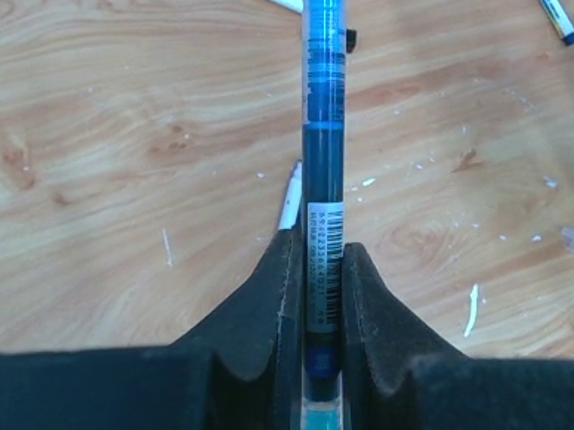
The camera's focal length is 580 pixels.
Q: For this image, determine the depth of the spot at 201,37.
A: Around 37.1 cm
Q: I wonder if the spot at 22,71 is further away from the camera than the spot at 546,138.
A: No
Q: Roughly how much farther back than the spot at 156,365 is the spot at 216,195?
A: Around 31.4 cm
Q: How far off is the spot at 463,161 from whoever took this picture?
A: Around 38.9 cm
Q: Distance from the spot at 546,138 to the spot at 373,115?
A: Around 13.3 cm
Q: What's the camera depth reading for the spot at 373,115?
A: Around 38.3 cm
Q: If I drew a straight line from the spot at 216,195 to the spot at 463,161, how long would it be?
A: Around 16.9 cm
